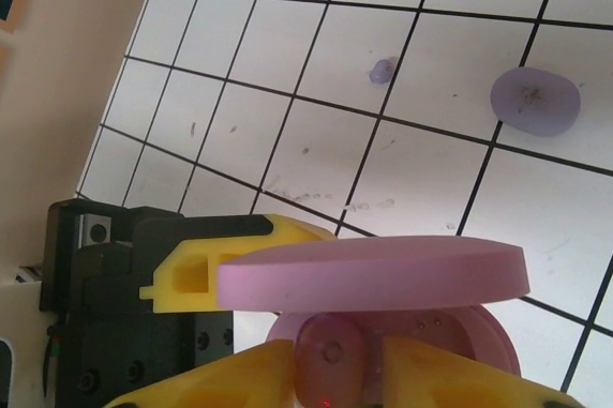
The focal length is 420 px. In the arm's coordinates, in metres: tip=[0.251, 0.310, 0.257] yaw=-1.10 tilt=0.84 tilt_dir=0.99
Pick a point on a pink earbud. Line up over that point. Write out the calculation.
Pink earbud: pixel (329, 368)
Where the gripper would land: (338, 359)
Error right in the picture ~ -0.001 m
Error up in the picture ~ -0.002 m
Picture right, in the arm's axes = (cos(yaw), sin(yaw)) = (cos(-1.10), sin(-1.10)) = (0.454, -0.891)
Picture up, in the arm's axes = (-sin(yaw), cos(yaw)) = (0.891, 0.454)
Move = error right * picture right + error up * picture up = -0.001 * (0.454, -0.891) + (-0.002) * (0.891, 0.454) = (-0.002, 0.000) m
Goal = tip + move = (0.251, 0.310) + (-0.002, 0.000) = (0.249, 0.310) m
Length of the move = sqrt((-0.002)**2 + 0.000**2) = 0.002 m
Lined up to begin with (within 0.02 m)? 0.002 < 0.02, so yes
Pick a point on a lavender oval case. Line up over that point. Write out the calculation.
Lavender oval case: pixel (535, 101)
Where the gripper would land: (338, 359)
Error right in the picture ~ 0.041 m
Error up in the picture ~ 0.145 m
Picture right, in the arm's axes = (cos(yaw), sin(yaw)) = (cos(-1.10), sin(-1.10)) = (0.454, -0.891)
Picture up, in the arm's axes = (-sin(yaw), cos(yaw)) = (0.891, 0.454)
Move = error right * picture right + error up * picture up = 0.041 * (0.454, -0.891) + 0.145 * (0.891, 0.454) = (0.148, 0.029) m
Goal = tip + move = (0.251, 0.310) + (0.148, 0.029) = (0.399, 0.339) m
Length of the move = sqrt(0.148**2 + 0.029**2) = 0.151 m
Lined up to begin with (within 0.02 m)? 0.151 >= 0.02, so no
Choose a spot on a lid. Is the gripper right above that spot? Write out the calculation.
Lid: pixel (372, 272)
Where the gripper would land: (338, 359)
Error right in the picture ~ 0.021 m
Error up in the picture ~ 0.016 m
Picture right, in the arm's axes = (cos(yaw), sin(yaw)) = (cos(-1.10), sin(-1.10)) = (0.454, -0.891)
Picture up, in the arm's axes = (-sin(yaw), cos(yaw)) = (0.891, 0.454)
Move = error right * picture right + error up * picture up = 0.021 * (0.454, -0.891) + 0.016 * (0.891, 0.454) = (0.024, -0.011) m
Goal = tip + move = (0.251, 0.310) + (0.024, -0.011) = (0.275, 0.299) m
Length of the move = sqrt(0.024**2 + (-0.011)**2) = 0.026 m
Lined up (within 0.02 m)? 0.026 >= 0.02, so no
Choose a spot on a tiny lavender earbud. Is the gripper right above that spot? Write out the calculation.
Tiny lavender earbud: pixel (382, 72)
Where the gripper would land: (338, 359)
Error right in the picture ~ -0.074 m, ignoring height (the point only appears right of the landing spot because of the viewpoint)
Error up in the picture ~ 0.209 m
Picture right, in the arm's axes = (cos(yaw), sin(yaw)) = (cos(-1.10), sin(-1.10)) = (0.454, -0.891)
Picture up, in the arm's axes = (-sin(yaw), cos(yaw)) = (0.891, 0.454)
Move = error right * picture right + error up * picture up = -0.074 * (0.454, -0.891) + 0.209 * (0.891, 0.454) = (0.153, 0.161) m
Goal = tip + move = (0.251, 0.310) + (0.153, 0.161) = (0.404, 0.471) m
Length of the move = sqrt(0.153**2 + 0.161**2) = 0.222 m
Lined up (within 0.02 m)? 0.222 >= 0.02, so no
